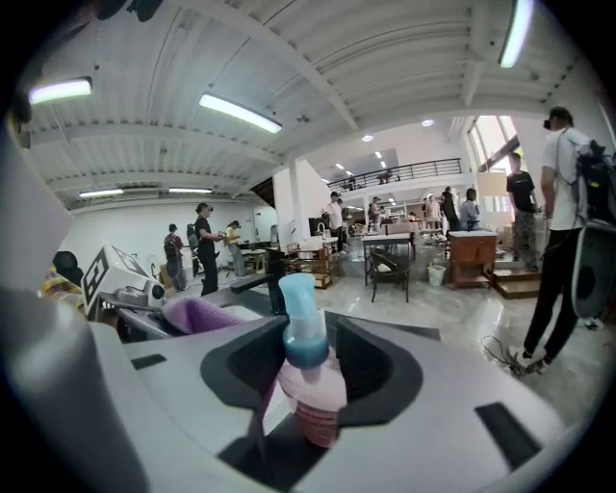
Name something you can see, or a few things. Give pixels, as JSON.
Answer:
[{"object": "soap dispenser", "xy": [313, 382]}]

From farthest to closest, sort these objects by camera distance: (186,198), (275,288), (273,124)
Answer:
1. (186,198)
2. (273,124)
3. (275,288)

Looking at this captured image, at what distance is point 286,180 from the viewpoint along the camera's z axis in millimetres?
3885

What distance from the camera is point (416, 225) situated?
2.174 meters

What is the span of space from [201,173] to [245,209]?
82.61 inches

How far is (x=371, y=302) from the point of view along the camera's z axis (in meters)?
1.692

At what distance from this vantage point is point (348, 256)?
9.874 ft

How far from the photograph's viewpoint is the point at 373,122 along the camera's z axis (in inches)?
75.10

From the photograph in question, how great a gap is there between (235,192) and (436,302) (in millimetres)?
5750

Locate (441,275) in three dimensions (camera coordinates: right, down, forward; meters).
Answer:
(1.847, 0.401, 1.653)

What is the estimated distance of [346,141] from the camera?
93.83 inches

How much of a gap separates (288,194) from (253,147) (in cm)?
159.9

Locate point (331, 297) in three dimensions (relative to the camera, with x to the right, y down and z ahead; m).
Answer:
(0.285, 0.713, 2.034)

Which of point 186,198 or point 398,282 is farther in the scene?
point 186,198

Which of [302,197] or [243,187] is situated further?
[243,187]

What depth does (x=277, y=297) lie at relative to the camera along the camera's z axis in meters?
0.391

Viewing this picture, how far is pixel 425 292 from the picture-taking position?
1.637m

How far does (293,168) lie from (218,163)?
6.146 feet
